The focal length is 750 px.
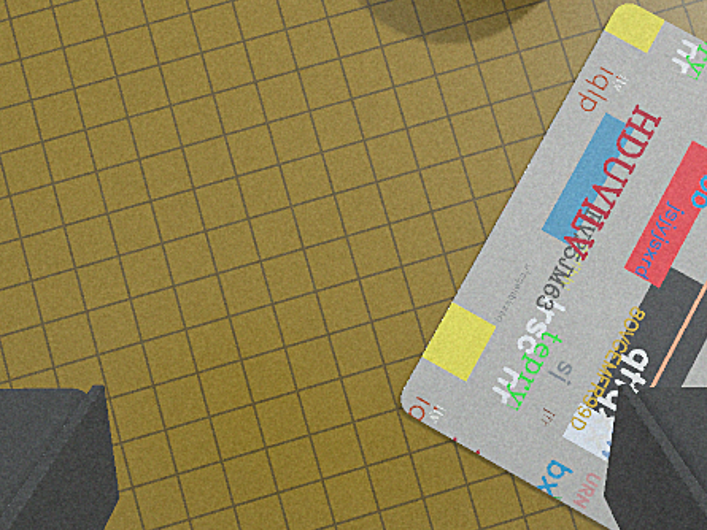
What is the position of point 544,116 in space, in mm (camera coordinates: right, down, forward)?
(35, -27, 137)

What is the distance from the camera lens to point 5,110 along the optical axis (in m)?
0.139

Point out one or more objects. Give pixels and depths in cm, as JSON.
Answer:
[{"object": "card", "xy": [637, 254], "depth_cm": 13.3}]

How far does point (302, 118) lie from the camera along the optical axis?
0.138 meters

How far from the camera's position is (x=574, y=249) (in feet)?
0.438

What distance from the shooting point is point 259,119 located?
13.8 centimetres

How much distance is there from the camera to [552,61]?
138mm

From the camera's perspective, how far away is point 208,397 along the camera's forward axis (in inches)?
5.22

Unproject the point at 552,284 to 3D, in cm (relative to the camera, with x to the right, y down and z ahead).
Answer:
(3.6, 0.4, 13.3)

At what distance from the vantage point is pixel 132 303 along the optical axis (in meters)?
0.135

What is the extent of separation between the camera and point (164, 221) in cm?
13.6

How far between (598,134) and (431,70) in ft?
0.107

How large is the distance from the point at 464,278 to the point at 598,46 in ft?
0.162
